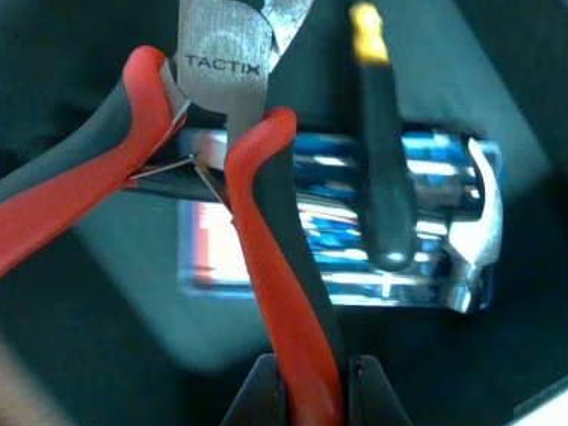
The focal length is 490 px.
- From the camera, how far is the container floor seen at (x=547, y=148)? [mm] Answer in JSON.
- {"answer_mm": 198}
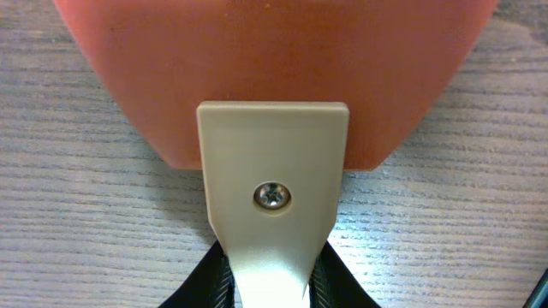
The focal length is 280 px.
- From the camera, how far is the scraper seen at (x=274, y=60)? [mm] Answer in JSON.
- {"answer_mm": 57}
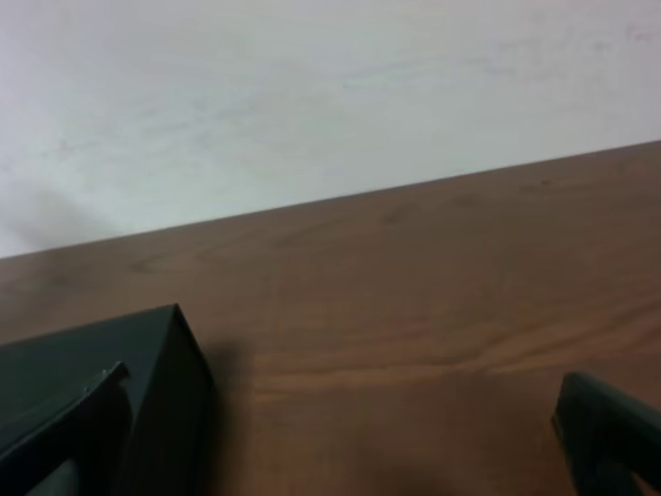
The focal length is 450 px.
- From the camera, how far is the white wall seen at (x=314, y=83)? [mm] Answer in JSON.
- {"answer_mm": 551}
